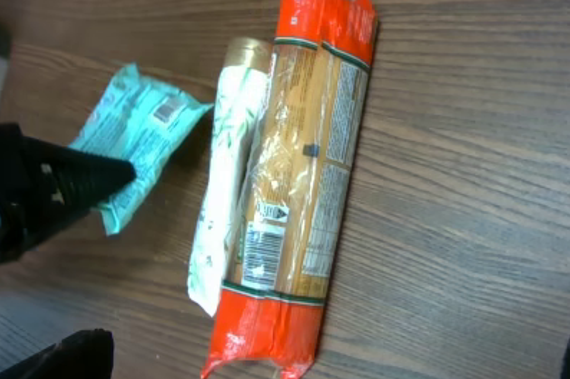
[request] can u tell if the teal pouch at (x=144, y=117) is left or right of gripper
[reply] left
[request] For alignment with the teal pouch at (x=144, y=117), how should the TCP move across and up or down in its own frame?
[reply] 15.8 cm left, then 3.6 cm down
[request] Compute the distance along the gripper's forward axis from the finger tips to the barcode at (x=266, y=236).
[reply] 20.6 cm
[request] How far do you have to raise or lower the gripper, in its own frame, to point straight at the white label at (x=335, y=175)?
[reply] 6.6 cm down
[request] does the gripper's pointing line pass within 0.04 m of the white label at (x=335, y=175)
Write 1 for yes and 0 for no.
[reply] 0
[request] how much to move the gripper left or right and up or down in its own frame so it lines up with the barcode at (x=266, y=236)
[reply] 4.7 cm left, then 9.4 cm down
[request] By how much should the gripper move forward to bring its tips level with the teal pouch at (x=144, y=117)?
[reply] 30.0 cm
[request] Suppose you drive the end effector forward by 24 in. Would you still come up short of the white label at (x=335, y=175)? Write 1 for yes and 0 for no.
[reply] 0
